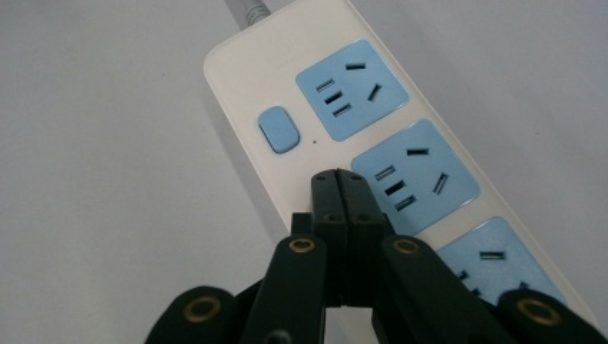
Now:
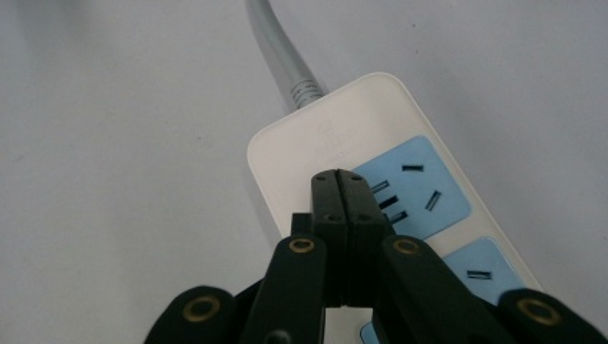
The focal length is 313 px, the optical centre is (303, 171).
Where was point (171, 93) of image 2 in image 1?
[133, 37]
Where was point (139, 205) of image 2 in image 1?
[104, 141]
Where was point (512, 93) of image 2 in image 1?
[452, 15]
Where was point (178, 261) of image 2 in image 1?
[144, 188]
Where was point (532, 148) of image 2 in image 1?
[471, 61]
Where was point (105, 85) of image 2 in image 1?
[67, 33]
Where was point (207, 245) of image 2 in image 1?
[171, 171]
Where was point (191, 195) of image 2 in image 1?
[155, 127]
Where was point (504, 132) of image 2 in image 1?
[445, 49]
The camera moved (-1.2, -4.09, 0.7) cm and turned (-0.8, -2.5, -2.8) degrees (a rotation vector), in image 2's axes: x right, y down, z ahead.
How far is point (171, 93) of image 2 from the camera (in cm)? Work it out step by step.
In image 1: (133, 37)
Lens distortion: small
With the camera's turn undone = (133, 37) rotated by (0.8, 2.5, 2.8) degrees = (156, 27)
Shift in y = 27 − 93 = -66 px
Pixels from centre = 27 − 171 = -144 px
Depth = (focal length × move down − pixels from centre × move ahead) / shift = (313 × (-4.09) − (-144) × 0.7) / (-66) = (-1280.17 − (-100.8)) / (-66) = -1179.37 / (-66) = 17.9 cm
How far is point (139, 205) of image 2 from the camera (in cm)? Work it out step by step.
In image 1: (104, 141)
Lens distortion: small
With the camera's turn undone = (104, 141) rotated by (0.8, 2.5, 2.8) degrees = (124, 128)
Shift in y = 128 − 205 = -77 px
Pixels from centre = 128 − 171 = -43 px
Depth = (focal length × move down − pixels from centre × move ahead) / shift = (313 × (-4.09) − (-43) × 0.7) / (-77) = (-1280.17 − (-30.1)) / (-77) = -1250.07 / (-77) = 16.2 cm
